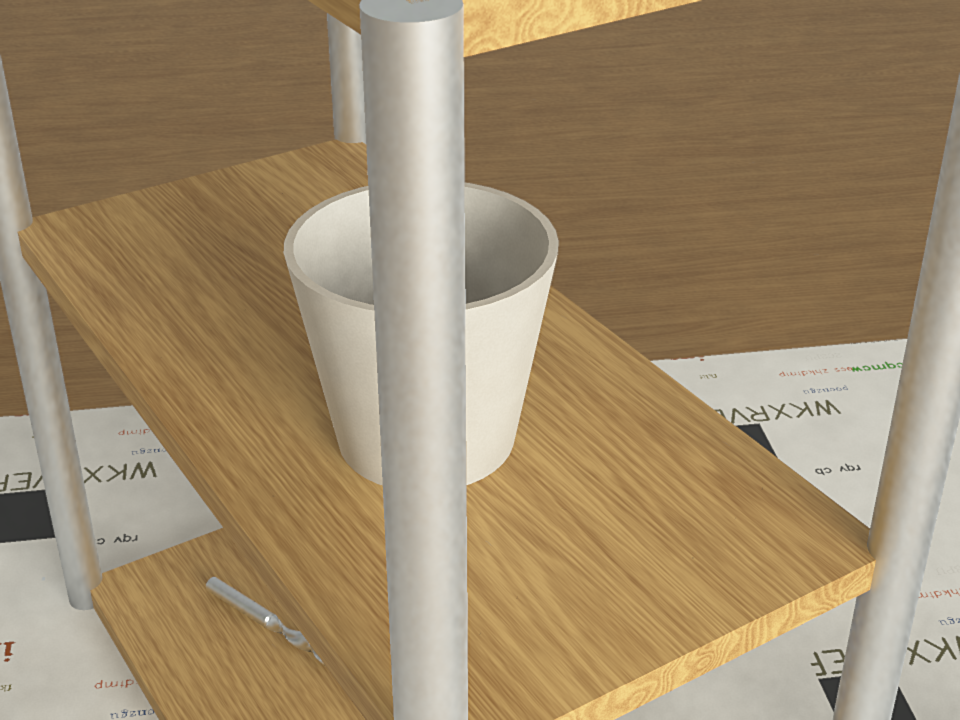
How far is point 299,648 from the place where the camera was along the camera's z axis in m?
0.70

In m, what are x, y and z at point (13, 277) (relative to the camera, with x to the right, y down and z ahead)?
(-0.204, -0.036, 0.629)

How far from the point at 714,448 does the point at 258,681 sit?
0.960 feet

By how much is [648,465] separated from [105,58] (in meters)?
3.12

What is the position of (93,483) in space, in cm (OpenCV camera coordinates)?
(-22.2, 7.1, 82.6)

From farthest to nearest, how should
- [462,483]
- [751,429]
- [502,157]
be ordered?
[502,157] > [751,429] > [462,483]

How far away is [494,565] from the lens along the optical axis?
1.448ft

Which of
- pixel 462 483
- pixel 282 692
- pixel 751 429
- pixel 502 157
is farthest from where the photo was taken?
pixel 502 157

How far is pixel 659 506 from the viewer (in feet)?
1.53

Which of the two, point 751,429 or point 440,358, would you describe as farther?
point 751,429

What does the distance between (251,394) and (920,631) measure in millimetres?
390

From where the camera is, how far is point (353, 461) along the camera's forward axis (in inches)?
18.77

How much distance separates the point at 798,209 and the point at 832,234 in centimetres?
10.8

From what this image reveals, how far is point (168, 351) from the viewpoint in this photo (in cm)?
54.1

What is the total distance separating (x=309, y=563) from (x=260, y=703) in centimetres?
25.3

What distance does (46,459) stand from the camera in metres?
0.69

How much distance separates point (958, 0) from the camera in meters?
3.69

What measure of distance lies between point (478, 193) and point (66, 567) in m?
0.36

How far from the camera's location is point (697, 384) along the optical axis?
909mm

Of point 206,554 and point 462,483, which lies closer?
point 462,483

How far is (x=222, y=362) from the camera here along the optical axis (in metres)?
0.53

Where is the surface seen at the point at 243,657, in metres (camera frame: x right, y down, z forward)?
(-0.114, 0.144, 0.695)

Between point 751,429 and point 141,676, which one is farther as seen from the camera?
point 751,429
